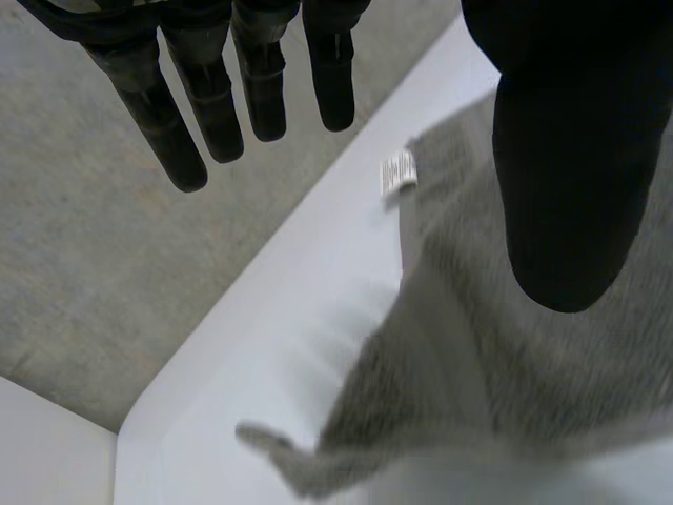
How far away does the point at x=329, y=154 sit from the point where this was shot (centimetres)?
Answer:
61.8 cm
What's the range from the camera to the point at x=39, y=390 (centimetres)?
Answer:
49.0 cm
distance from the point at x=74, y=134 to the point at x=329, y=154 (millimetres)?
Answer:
327 mm
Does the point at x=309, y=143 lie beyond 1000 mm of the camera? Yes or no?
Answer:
no
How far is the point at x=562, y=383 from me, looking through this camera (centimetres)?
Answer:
16.5 cm
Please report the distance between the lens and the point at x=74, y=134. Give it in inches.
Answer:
18.7 in
